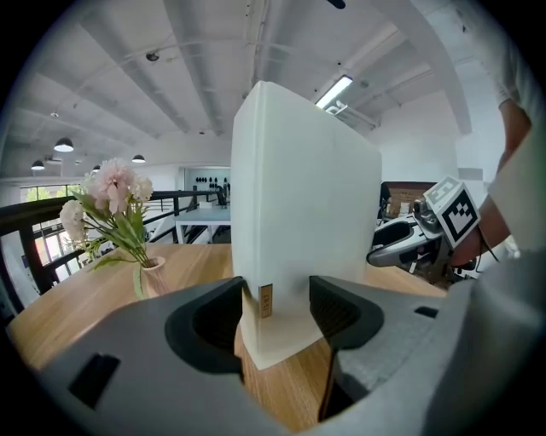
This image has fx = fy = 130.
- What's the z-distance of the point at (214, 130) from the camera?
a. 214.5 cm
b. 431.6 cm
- b
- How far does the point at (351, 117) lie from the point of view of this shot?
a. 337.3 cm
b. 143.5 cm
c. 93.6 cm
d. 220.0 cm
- d
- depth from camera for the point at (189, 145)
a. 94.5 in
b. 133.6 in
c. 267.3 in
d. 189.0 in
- d
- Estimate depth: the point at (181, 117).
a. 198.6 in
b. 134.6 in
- b
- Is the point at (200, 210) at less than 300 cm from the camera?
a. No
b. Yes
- b
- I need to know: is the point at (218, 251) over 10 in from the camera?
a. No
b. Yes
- b
